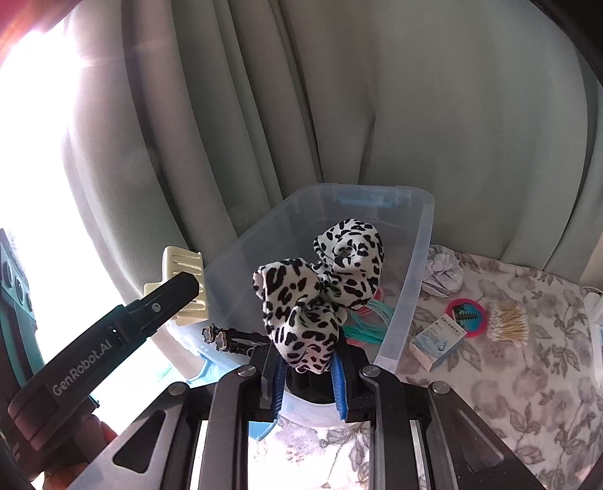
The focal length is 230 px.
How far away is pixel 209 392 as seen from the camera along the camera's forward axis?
0.07 meters

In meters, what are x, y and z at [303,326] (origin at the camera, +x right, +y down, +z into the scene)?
(-0.001, 0.023, 0.085)

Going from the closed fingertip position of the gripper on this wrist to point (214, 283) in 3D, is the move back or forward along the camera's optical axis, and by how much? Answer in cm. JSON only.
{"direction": "forward", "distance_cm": 10.7}

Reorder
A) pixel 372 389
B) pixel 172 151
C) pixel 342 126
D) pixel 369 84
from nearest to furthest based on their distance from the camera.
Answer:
pixel 372 389
pixel 172 151
pixel 369 84
pixel 342 126

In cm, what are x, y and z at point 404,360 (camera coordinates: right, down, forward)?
(12.7, 12.3, 25.8)

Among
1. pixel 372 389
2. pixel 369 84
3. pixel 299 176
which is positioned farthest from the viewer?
pixel 299 176

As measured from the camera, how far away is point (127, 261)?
16.5 cm

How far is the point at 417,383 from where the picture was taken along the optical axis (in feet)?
0.75

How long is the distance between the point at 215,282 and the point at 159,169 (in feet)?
0.44

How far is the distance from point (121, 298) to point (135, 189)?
0.410 ft

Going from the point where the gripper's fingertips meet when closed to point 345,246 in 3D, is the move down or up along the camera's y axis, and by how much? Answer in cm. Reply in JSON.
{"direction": "up", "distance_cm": 4.5}

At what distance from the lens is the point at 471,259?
34.5 cm

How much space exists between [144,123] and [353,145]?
0.993 ft

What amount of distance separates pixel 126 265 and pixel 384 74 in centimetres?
37.9

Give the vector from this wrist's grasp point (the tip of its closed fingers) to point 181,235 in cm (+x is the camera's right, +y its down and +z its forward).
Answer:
(-12.7, -6.6, 8.1)

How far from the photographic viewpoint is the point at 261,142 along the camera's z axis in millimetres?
314

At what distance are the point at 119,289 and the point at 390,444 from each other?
26.7 centimetres

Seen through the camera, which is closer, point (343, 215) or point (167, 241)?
point (167, 241)

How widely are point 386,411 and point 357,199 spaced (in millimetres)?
307

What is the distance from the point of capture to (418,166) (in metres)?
0.30

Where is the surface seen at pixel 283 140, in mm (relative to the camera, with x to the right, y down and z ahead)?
(-36, -204, 339)

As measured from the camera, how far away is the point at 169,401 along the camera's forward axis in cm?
5.7

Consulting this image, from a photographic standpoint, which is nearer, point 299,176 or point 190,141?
point 190,141

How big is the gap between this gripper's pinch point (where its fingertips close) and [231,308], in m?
0.16

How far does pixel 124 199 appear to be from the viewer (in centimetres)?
14.4

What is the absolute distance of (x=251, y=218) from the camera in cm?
31.6
